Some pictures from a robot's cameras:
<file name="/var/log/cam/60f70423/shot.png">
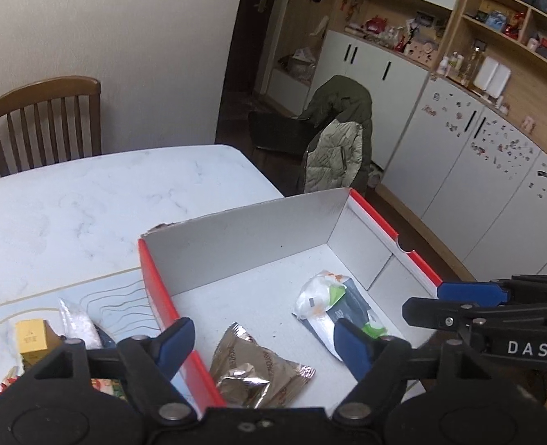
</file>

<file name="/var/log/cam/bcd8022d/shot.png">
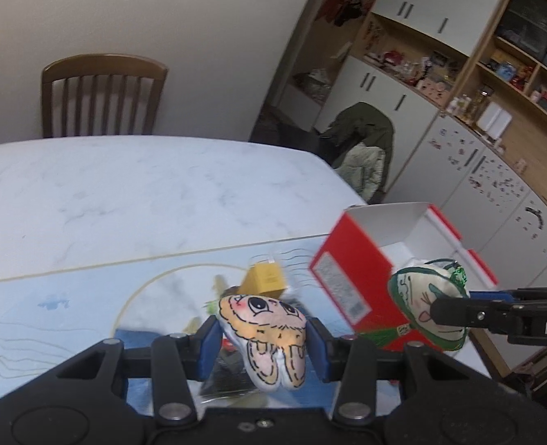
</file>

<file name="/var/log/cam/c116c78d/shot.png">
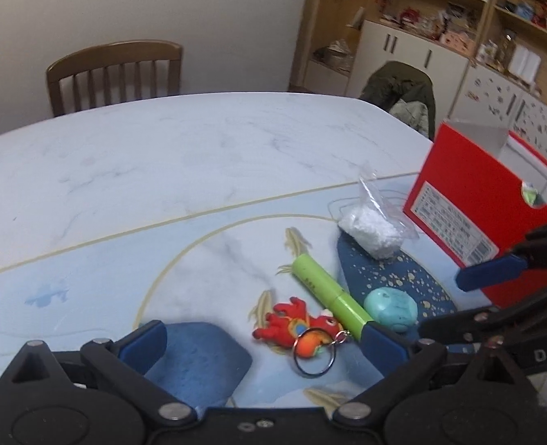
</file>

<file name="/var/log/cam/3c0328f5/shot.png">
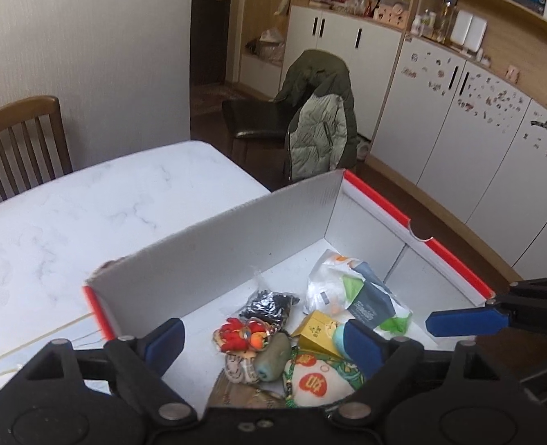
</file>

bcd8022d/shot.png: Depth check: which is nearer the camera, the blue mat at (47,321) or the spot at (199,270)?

the blue mat at (47,321)

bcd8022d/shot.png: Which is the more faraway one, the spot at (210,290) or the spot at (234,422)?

the spot at (210,290)

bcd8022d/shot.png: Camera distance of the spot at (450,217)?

about 1835 mm

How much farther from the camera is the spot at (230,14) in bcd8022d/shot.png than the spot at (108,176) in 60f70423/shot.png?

533 mm

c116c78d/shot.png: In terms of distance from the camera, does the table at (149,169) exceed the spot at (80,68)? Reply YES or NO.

NO

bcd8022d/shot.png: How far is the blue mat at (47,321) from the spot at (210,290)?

about 189 mm

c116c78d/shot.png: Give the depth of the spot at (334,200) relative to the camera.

about 299 mm

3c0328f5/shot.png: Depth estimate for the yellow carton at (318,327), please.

about 267 mm

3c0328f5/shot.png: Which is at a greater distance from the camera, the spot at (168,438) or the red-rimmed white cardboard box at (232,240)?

the red-rimmed white cardboard box at (232,240)

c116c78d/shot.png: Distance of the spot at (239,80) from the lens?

about 1187 mm

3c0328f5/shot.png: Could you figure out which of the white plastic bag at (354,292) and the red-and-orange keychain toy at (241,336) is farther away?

the white plastic bag

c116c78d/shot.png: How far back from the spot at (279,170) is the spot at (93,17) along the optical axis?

about 384 mm

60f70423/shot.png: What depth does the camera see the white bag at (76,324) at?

about 251 mm

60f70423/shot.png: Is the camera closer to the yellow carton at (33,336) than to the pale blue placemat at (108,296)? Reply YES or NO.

YES

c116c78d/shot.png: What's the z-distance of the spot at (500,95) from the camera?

about 1386 mm

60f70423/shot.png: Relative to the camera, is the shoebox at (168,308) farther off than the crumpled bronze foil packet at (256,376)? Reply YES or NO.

NO

